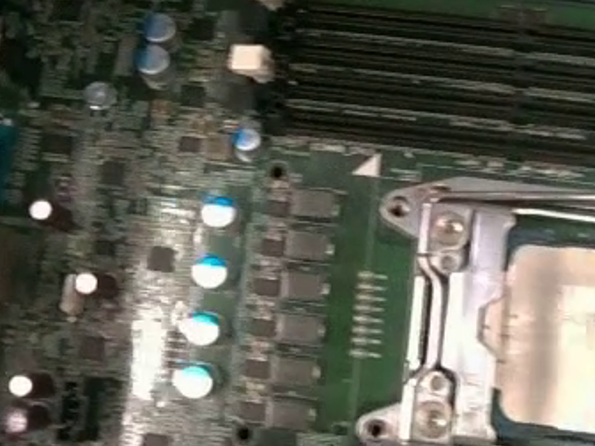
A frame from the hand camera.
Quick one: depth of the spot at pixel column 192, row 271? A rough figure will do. approximately 182 millimeters
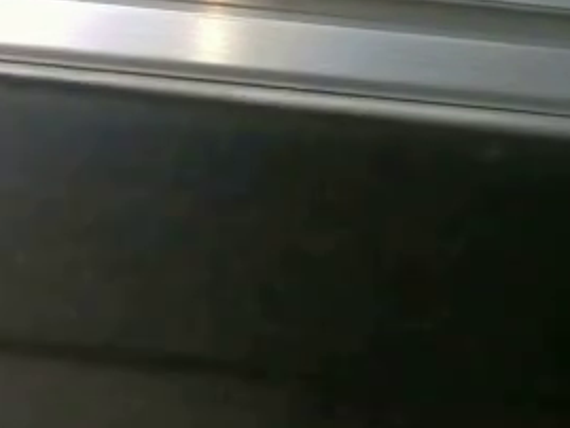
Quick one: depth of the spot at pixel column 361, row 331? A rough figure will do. approximately 189 millimeters
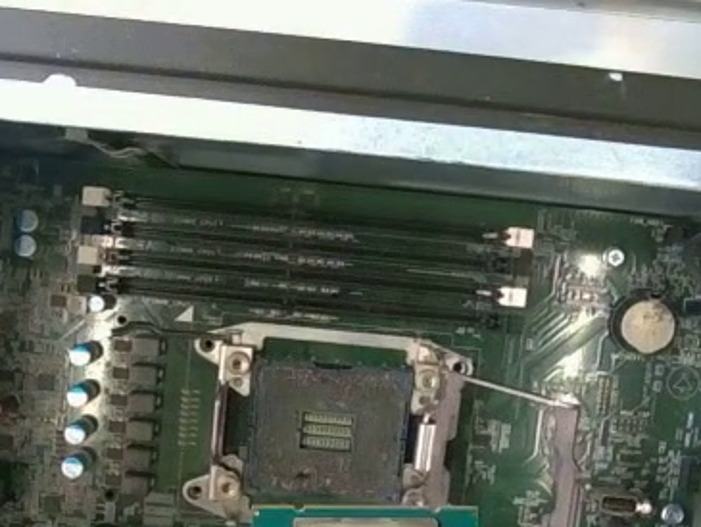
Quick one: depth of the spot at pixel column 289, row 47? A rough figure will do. approximately 131 millimeters
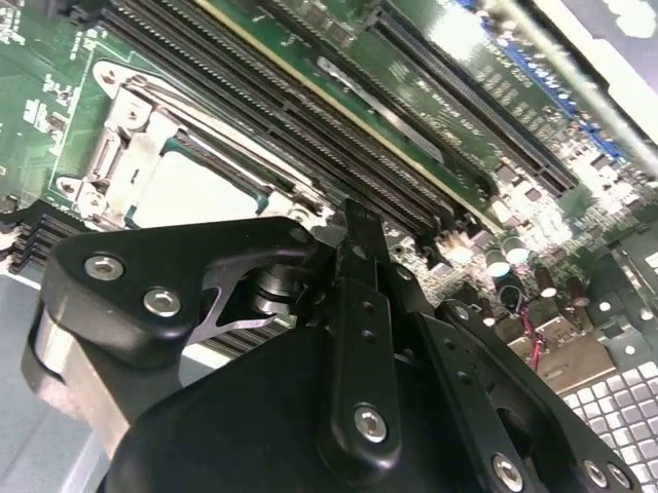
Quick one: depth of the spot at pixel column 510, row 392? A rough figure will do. approximately 100 millimeters
